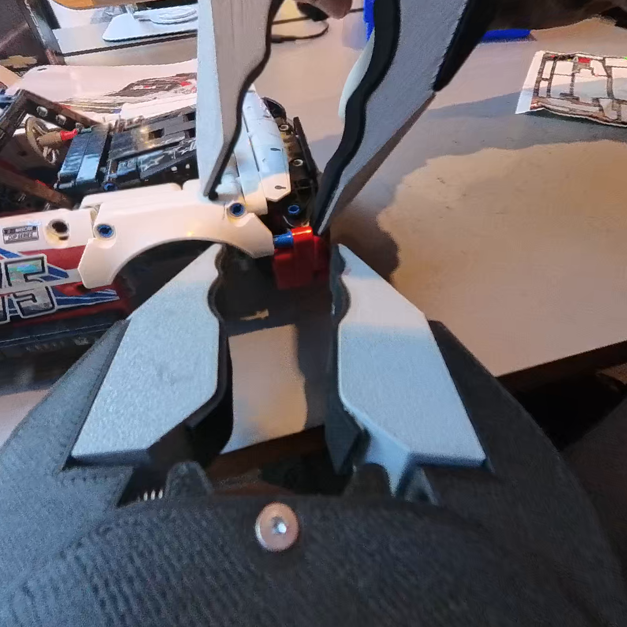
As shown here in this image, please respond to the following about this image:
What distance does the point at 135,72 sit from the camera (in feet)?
1.212

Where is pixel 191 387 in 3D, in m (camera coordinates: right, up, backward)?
(-0.026, -0.015, -0.074)

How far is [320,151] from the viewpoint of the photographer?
27.1cm

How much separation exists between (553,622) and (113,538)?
0.056m

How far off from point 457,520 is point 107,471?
0.182ft

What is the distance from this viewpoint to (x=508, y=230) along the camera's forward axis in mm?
216

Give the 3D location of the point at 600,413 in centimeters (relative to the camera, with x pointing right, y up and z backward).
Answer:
(13.9, -4.7, -19.5)

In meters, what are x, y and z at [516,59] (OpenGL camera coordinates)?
(0.211, 0.272, -0.372)

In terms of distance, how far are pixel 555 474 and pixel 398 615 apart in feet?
0.123

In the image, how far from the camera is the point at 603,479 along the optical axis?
0.168 m

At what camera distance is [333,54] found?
15.77 inches

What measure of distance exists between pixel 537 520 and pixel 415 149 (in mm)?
266

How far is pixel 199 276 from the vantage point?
106 millimetres

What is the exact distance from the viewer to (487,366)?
0.542 ft

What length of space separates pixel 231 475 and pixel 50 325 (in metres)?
0.096

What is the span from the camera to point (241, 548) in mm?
51

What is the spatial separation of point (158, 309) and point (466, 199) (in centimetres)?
21.2

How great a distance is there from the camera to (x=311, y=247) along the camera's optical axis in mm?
142
